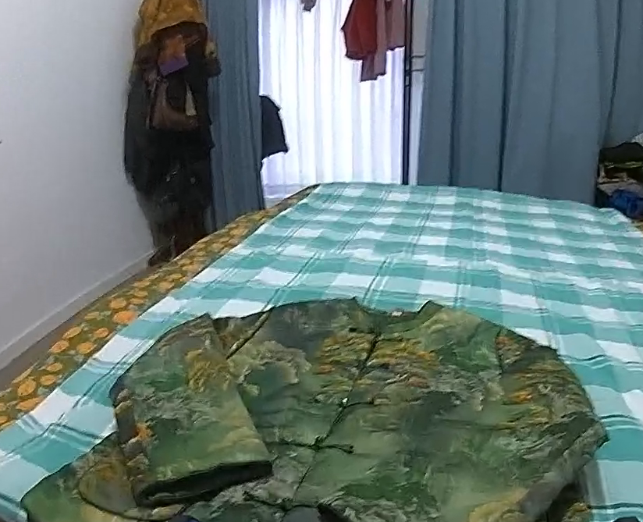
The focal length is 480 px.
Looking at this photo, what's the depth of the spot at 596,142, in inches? Its depth is about 88.6 inches.
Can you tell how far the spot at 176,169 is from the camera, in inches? Depth: 105.9 inches.
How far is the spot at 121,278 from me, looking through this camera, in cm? Looks like 277.7 centimeters.
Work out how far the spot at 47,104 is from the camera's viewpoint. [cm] Roughly 207.2 centimeters from the viewpoint.
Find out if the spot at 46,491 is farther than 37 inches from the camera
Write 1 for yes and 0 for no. 0
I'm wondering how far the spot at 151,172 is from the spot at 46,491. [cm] 248.2 centimeters
